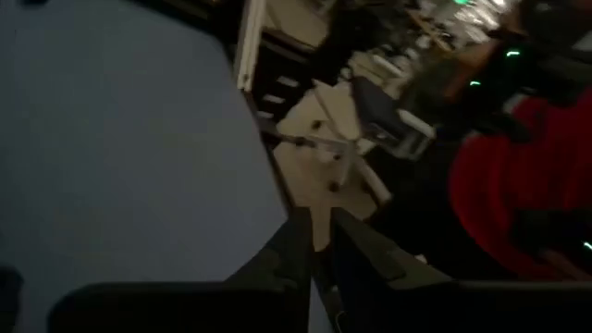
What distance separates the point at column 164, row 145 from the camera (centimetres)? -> 26.0
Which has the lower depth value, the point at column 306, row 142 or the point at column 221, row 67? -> point at column 221, row 67
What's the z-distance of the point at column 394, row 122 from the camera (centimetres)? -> 184.7
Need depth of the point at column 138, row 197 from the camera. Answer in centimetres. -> 21.8
